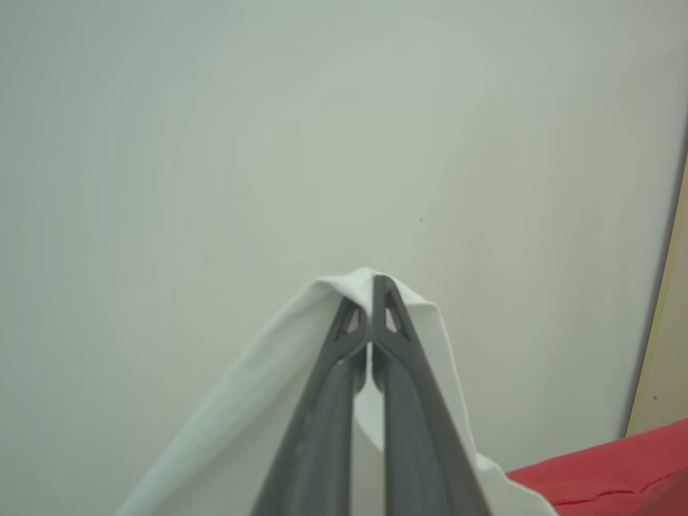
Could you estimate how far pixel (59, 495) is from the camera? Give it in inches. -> Close to 12.9 in.
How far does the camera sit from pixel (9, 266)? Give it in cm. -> Pixel (9, 266) sits about 31.2 cm away.
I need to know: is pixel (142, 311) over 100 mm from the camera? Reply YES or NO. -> YES
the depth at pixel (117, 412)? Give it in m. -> 0.354 m from the camera.
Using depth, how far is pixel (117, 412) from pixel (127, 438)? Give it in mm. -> 31 mm
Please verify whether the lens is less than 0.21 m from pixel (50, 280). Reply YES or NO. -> NO
